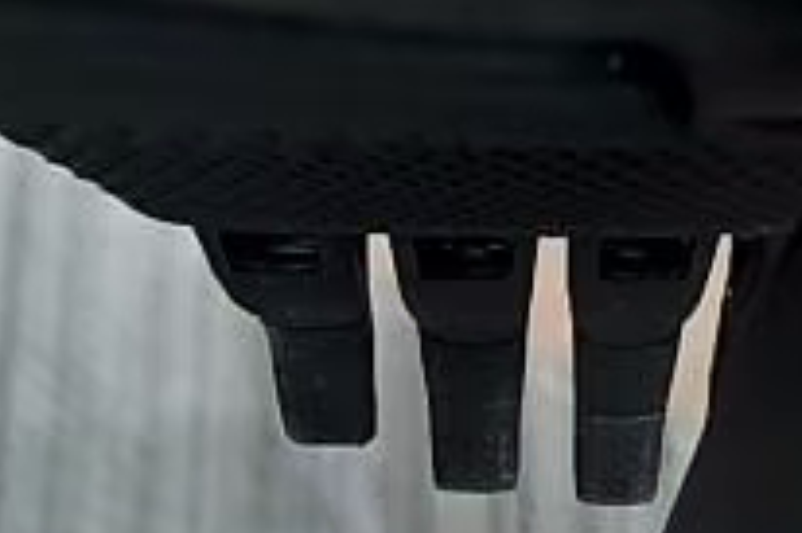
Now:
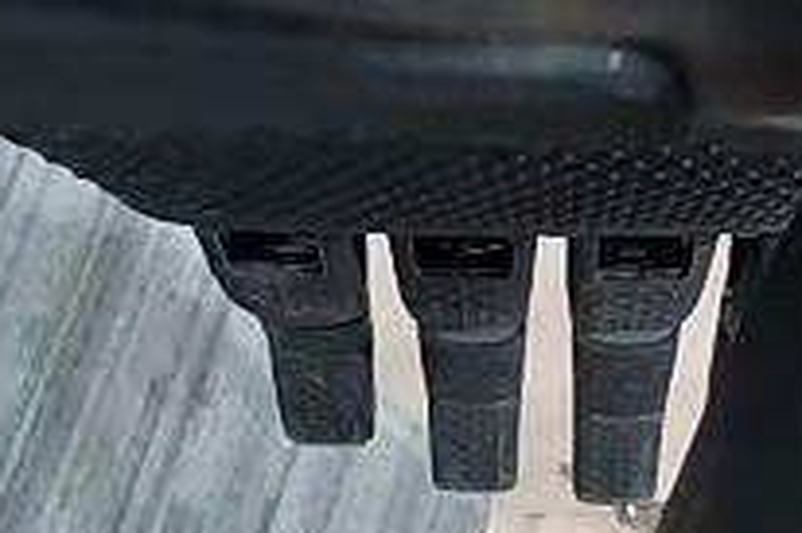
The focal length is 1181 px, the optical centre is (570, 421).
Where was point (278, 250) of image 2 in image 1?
on the gripper
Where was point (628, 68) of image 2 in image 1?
on the gripper
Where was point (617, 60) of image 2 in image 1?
on the gripper
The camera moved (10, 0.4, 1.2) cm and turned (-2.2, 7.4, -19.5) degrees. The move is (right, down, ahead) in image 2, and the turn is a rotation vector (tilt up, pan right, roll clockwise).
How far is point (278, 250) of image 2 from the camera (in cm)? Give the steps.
Match in image 1: it moves with the camera, so can't triangulate
Depth by eye: about 13.3 cm
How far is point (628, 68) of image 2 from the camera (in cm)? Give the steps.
Match in image 1: it moves with the camera, so can't triangulate
Depth by eye: about 6.2 cm
